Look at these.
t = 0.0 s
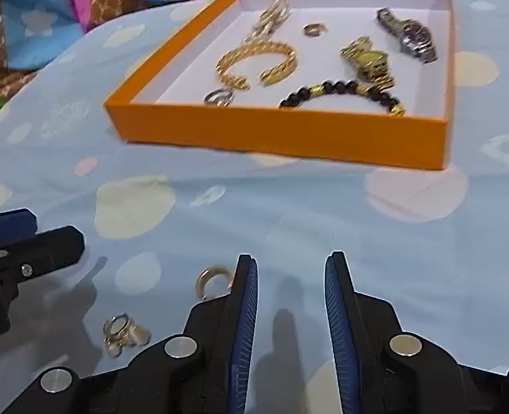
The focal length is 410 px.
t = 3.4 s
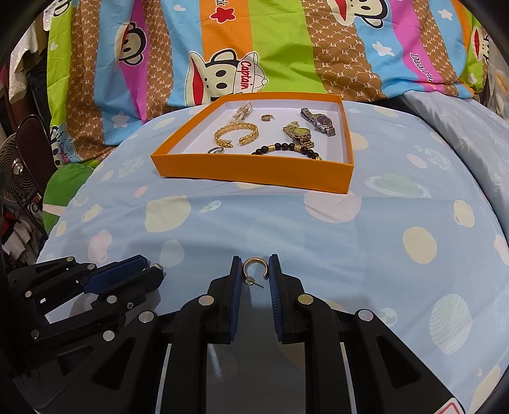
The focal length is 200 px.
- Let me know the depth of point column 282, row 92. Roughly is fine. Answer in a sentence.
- I'd say 29 centimeters.
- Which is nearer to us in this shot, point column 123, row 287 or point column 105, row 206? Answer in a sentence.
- The closer one is point column 123, row 287.
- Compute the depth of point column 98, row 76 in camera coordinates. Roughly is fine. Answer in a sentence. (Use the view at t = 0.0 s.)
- The depth is 37 centimeters.
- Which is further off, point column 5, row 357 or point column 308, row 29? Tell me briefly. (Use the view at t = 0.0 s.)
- Point column 308, row 29, I'd say.
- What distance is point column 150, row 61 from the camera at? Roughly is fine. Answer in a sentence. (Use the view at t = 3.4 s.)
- That's 43 centimeters.
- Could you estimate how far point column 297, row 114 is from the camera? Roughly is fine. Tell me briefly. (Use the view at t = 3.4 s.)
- Looks like 28 centimeters.
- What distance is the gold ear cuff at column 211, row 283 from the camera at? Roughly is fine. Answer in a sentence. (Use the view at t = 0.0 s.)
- I'd say 18 centimeters.
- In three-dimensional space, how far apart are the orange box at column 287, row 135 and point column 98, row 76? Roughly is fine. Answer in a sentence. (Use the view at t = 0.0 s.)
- My estimate is 25 centimeters.
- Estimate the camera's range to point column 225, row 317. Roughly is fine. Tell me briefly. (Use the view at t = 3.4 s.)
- Approximately 7 centimeters.
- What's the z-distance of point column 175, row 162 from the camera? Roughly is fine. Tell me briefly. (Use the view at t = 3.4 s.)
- Depth: 19 centimeters.
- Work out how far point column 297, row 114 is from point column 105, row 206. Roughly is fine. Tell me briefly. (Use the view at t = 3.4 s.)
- About 32 centimeters apart.
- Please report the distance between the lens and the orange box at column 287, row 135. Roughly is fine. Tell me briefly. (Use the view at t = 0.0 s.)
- Close to 21 centimeters.
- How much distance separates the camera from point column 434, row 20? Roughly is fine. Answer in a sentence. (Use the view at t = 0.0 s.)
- The depth is 29 centimeters.
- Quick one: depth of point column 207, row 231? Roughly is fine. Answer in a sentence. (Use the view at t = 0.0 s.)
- The depth is 20 centimeters.
